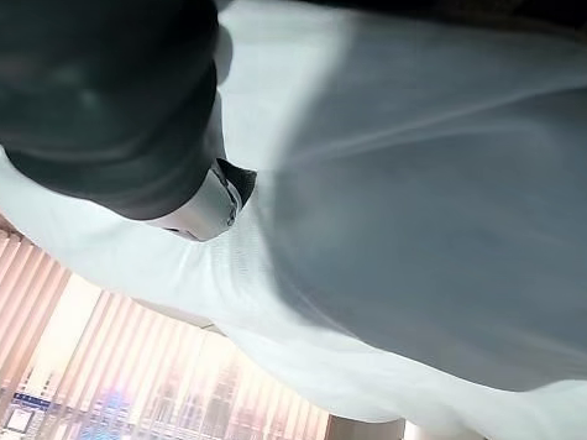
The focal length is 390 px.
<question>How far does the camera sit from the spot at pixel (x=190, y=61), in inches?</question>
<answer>Close to 2.4in.</answer>
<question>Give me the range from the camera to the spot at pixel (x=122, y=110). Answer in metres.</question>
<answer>I'd say 0.057m.</answer>
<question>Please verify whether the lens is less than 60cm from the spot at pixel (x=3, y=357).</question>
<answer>nope</answer>
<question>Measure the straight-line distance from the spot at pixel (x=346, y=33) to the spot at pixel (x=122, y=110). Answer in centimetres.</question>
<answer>~4.2cm</answer>
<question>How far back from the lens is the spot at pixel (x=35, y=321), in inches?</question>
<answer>The spot at pixel (x=35, y=321) sits about 53.2in away.</answer>
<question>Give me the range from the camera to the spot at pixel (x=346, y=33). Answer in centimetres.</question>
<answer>That's 7.4cm.</answer>
